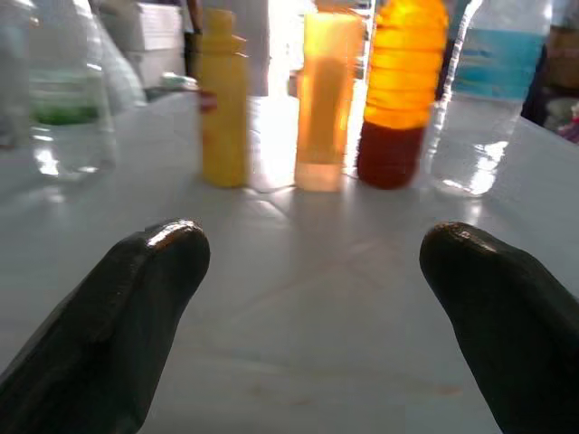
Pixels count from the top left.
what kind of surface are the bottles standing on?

they're standing on a smooth, shiny grey tabletop.

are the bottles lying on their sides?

no, they're upright

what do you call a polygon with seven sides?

a polygon with seven sides is called a heptagon.

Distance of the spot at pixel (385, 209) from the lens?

317 mm

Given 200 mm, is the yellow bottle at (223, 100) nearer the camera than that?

no

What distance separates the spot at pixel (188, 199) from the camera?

311 mm

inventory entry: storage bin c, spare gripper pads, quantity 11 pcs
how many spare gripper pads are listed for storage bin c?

11 pcs

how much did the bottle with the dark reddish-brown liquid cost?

i can't tell what it cost from a photo.

